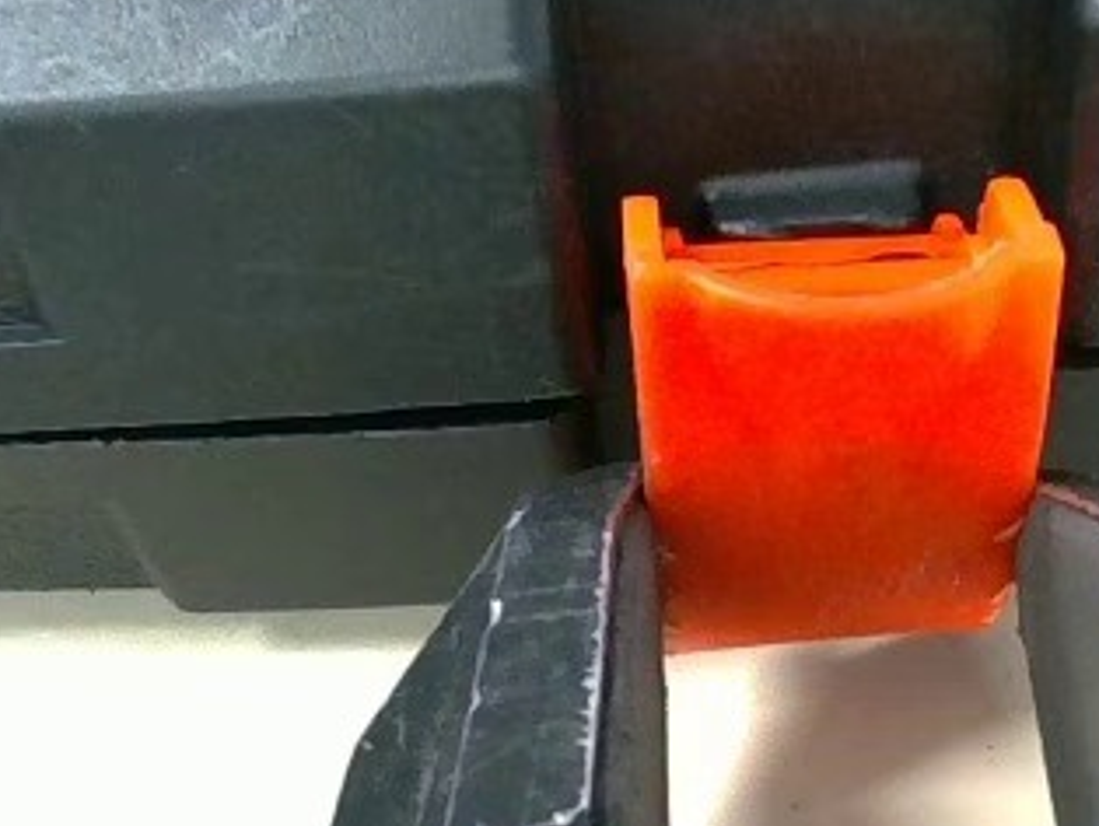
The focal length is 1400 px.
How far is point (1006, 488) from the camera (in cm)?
10.1
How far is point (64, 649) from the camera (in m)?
0.141
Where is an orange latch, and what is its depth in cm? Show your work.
Location: (845, 390)
Endpoints: (643, 424), (1048, 397)
Apparent size = √((1048 - 643)² + (424 - 397)²) = 406 px
Real size ≈ 2.8 cm
Distance from the camera = focal length · real size / apparent size = 1400 · 2.8 / 406 = 9.7 cm
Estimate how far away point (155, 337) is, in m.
0.101
